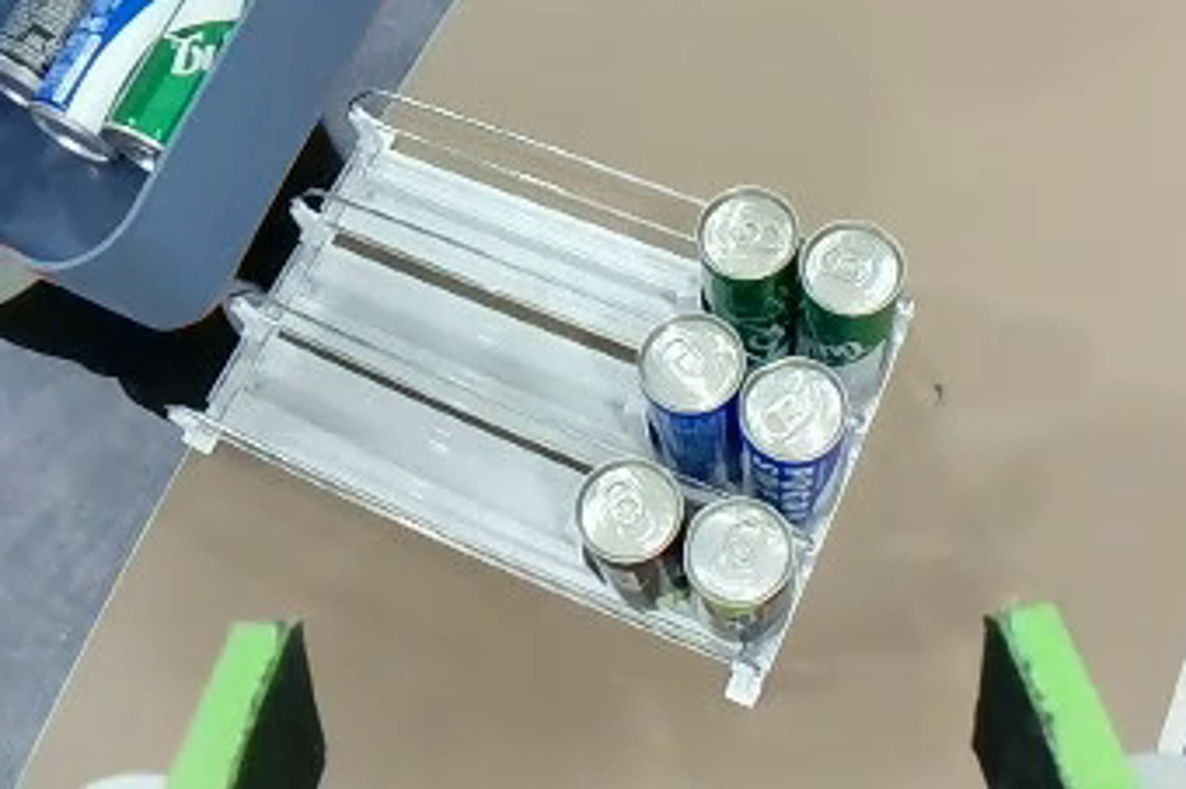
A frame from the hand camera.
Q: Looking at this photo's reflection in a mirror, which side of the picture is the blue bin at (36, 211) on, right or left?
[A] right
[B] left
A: A
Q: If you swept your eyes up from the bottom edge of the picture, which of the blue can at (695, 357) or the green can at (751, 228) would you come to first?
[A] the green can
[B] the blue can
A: B
